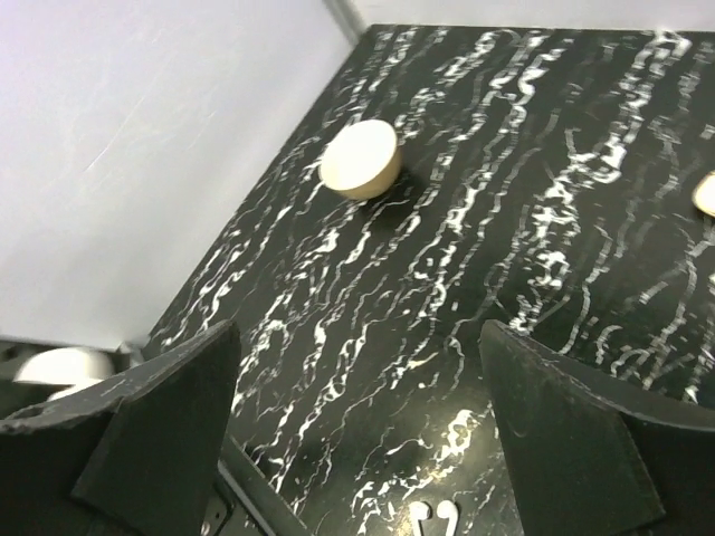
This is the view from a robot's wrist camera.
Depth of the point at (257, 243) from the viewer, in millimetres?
The point at (257, 243) lies at roughly 709 millimetres from the camera.
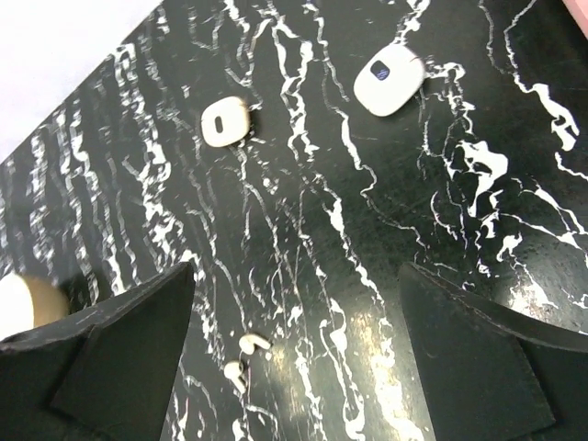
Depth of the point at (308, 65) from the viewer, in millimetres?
The point at (308, 65) lies at roughly 343 millimetres from the camera.
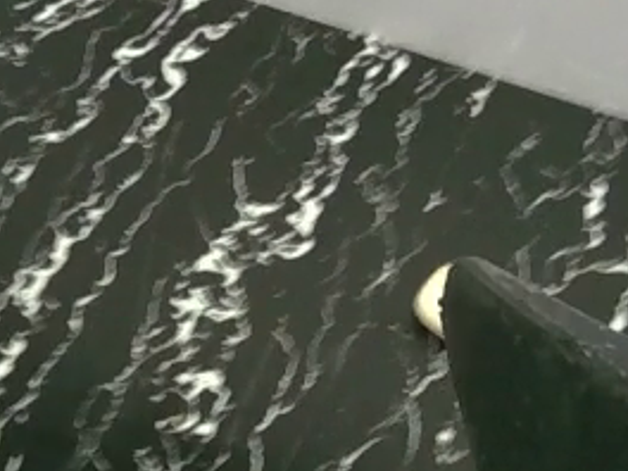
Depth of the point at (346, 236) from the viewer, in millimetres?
The point at (346, 236) lies at roughly 612 millimetres from the camera.
